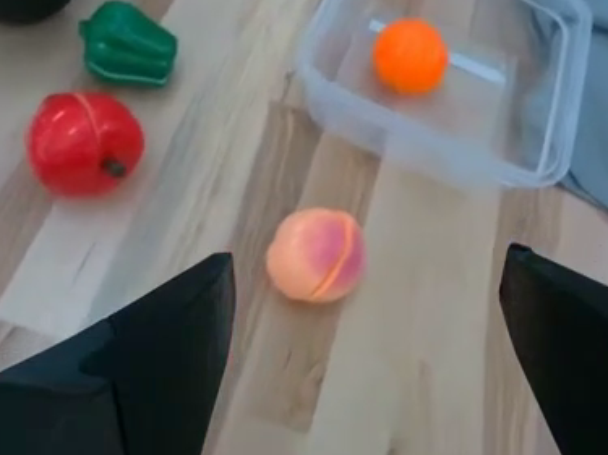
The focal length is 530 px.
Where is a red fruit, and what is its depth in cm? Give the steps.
Position in the image: (86, 141)
Edges: (85, 93), (85, 195)
Size in pixels = 195 − 93 = 102 px
Real size ≈ 5.4 cm
Distance = focal length × real size ÷ size in pixels = 530 × 5.4 ÷ 102 = 28.1 cm
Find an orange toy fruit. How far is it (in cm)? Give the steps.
Position in the image: (316, 250)
Edges: (266, 255), (363, 255)
Size in pixels = 363 − 266 = 97 px
Real size ≈ 5.2 cm
Distance = focal length × real size ÷ size in pixels = 530 × 5.2 ÷ 97 = 28.4 cm
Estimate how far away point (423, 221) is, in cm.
34.2
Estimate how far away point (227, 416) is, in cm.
26.9
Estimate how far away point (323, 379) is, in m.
0.29
